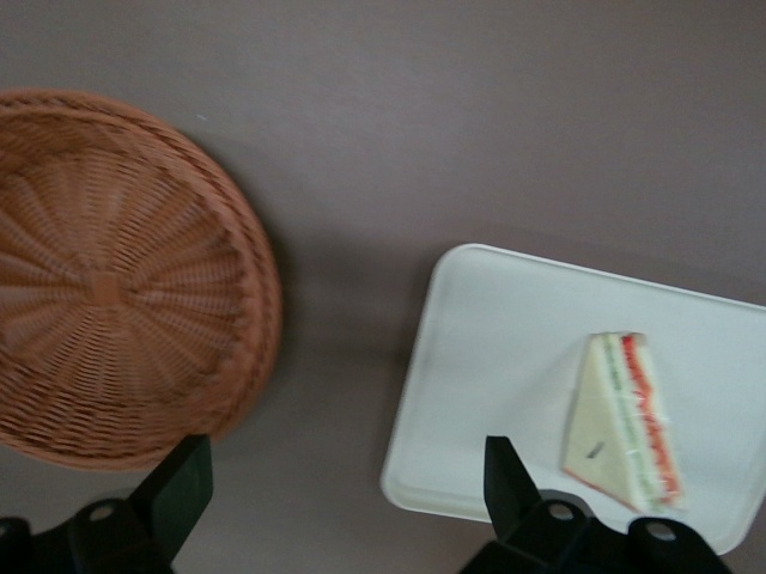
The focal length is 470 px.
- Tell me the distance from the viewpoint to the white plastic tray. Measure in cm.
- 41.9 centimetres
